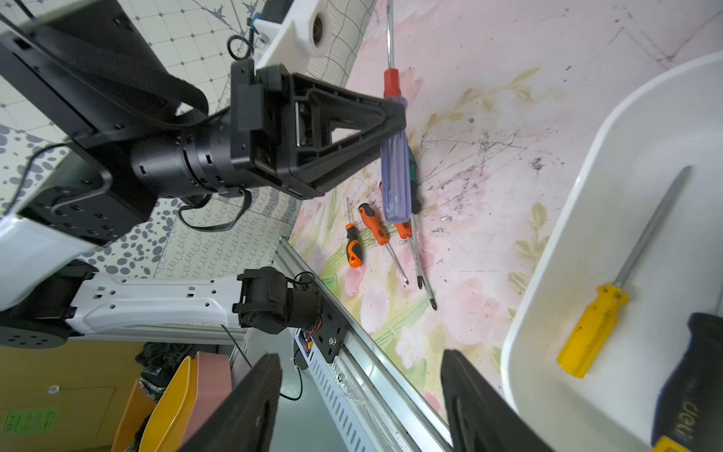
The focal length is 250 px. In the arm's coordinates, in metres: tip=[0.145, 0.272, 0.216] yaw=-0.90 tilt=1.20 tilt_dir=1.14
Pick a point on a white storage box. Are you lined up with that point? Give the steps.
White storage box: at (586, 234)
Going straight down, the gripper lands at: (518, 372)
Error right in the image ~ 0.066 m
Error up in the image ~ 0.086 m
Image right, in the arm's axes = (cos(yaw), sin(yaw)) = (cos(-0.90), sin(-0.90)) = (0.622, -0.783)
Image up, in the arm's axes = (-sin(yaw), cos(yaw)) = (0.783, 0.622)
Move = error right * image right + error up * image up = 0.066 * (0.622, -0.783) + 0.086 * (0.783, 0.622) = (0.108, 0.002) m
New position = tip + move = (0.145, 0.272) + (0.108, 0.002) = (0.253, 0.274) m
Length of the move = sqrt(0.108**2 + 0.002**2) = 0.108 m
Lined up (within 0.02 m)? 0.108 >= 0.02, so no
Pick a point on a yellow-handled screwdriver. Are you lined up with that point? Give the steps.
Yellow-handled screwdriver: at (594, 328)
Going straight down, the gripper lands at: (518, 372)
Error right in the image ~ 0.046 m
Error up in the image ~ 0.027 m
Image right, in the arm's axes = (cos(yaw), sin(yaw)) = (cos(-0.90), sin(-0.90)) = (0.622, -0.783)
Image up, in the arm's axes = (-sin(yaw), cos(yaw)) = (0.783, 0.622)
Move = error right * image right + error up * image up = 0.046 * (0.622, -0.783) + 0.027 * (0.783, 0.622) = (0.050, -0.019) m
New position = tip + move = (0.145, 0.272) + (0.050, -0.019) = (0.195, 0.253) m
Length of the move = sqrt(0.050**2 + (-0.019)**2) = 0.053 m
Lined up (within 0.02 m)? 0.053 >= 0.02, so no
